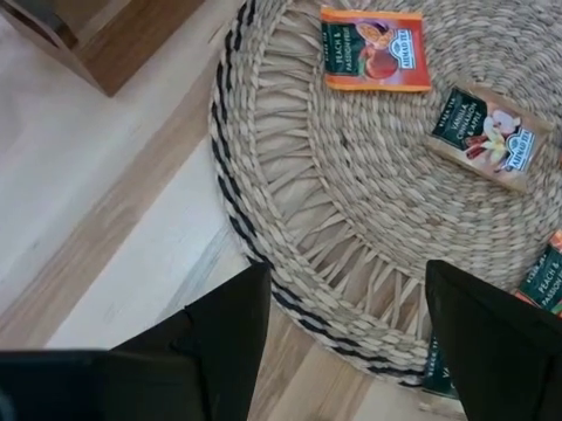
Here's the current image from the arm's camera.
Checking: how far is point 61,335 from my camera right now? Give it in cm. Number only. 22.6
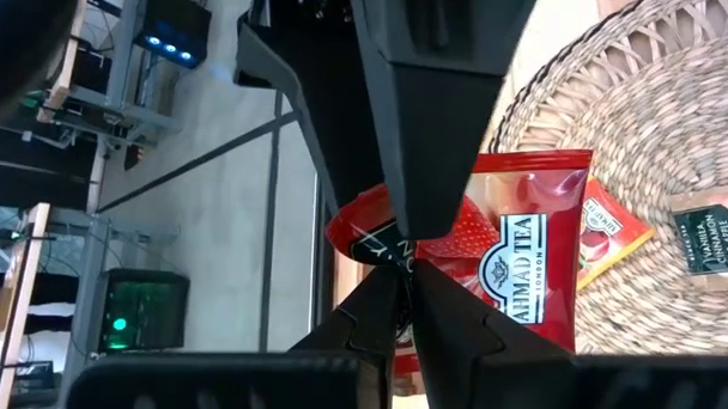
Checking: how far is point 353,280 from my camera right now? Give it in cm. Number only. 46.8
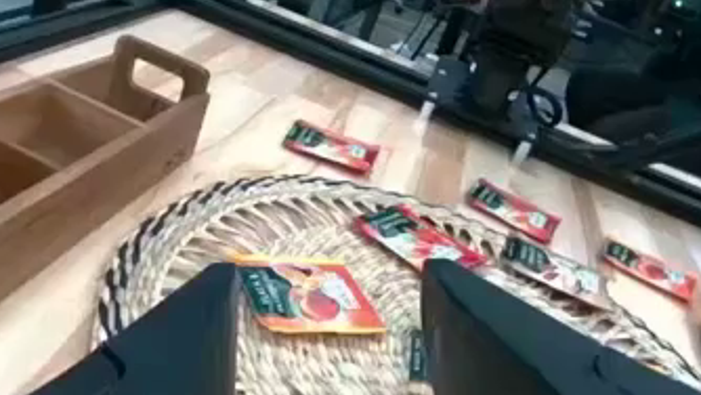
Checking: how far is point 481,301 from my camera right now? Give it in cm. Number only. 9.1
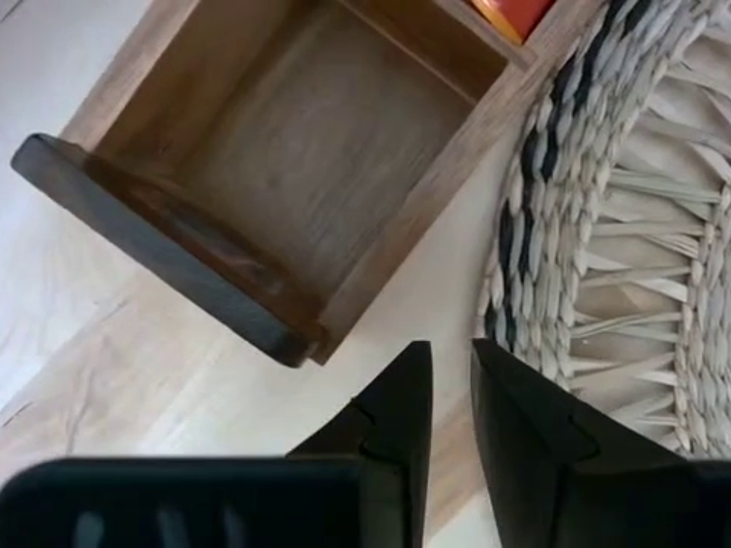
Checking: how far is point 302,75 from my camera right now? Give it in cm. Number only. 14.9
